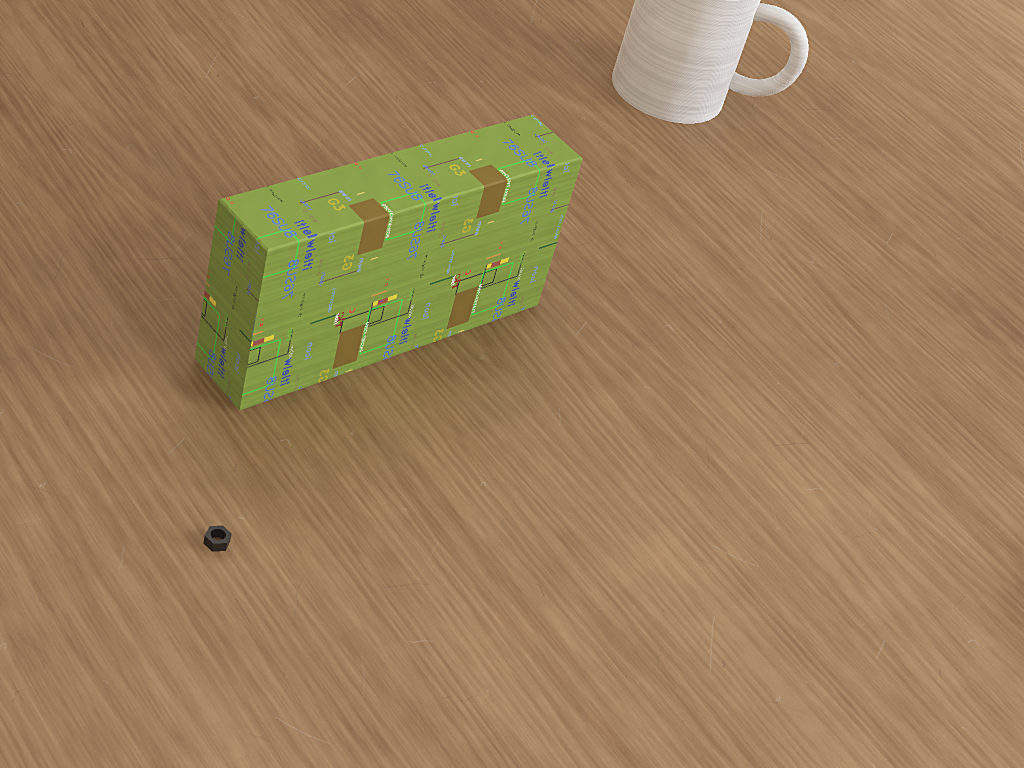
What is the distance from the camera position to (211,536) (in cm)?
74.1

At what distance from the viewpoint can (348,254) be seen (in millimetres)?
777

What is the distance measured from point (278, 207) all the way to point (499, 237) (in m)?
0.12

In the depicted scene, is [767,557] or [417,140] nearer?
[767,557]

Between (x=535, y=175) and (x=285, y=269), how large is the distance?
0.445 feet

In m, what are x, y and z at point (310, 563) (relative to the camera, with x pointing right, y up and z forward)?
(-0.082, -0.073, 0.744)

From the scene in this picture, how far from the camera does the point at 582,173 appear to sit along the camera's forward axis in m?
1.00

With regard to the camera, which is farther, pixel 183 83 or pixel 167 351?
pixel 183 83

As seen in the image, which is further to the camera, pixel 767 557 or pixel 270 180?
pixel 270 180

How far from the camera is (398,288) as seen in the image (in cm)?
81.7

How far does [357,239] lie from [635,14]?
33.7cm

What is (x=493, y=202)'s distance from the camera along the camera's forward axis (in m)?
0.82

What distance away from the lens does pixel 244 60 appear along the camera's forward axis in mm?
1006

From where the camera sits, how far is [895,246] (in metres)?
1.02

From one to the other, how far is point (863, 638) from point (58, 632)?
337 millimetres

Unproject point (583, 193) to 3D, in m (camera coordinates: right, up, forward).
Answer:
(0.039, 0.103, 0.985)

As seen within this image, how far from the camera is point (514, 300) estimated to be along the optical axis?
0.89m
